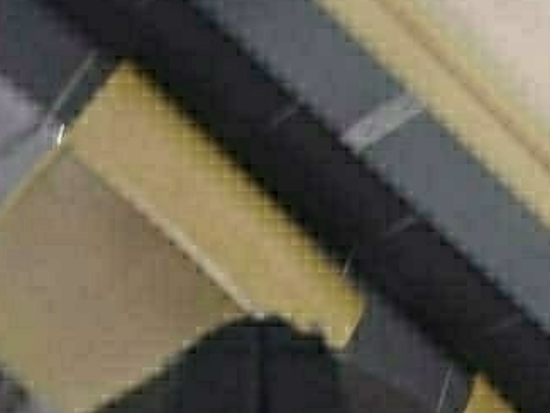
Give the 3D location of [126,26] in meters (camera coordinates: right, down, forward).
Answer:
(-0.215, -0.260, 1.650)

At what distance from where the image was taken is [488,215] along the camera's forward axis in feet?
5.759

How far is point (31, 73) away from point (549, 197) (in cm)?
80.0

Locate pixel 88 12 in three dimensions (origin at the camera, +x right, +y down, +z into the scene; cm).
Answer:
(-26.9, -27.9, 165.0)

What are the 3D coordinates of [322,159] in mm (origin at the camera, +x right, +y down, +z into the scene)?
(73, -72, 1750)

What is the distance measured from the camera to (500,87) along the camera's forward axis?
1120 millimetres

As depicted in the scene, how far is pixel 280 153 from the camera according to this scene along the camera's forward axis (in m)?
1.746

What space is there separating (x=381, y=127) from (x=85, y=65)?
0.453 meters

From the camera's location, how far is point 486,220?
1.760 metres

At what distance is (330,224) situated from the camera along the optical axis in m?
1.832

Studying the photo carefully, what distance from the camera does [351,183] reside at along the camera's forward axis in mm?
1775

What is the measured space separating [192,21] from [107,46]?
0.136 meters

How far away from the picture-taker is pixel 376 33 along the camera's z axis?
3.658 ft

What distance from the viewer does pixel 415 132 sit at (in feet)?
5.573

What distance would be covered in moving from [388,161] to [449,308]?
0.298 m

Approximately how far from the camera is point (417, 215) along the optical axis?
179.7 cm
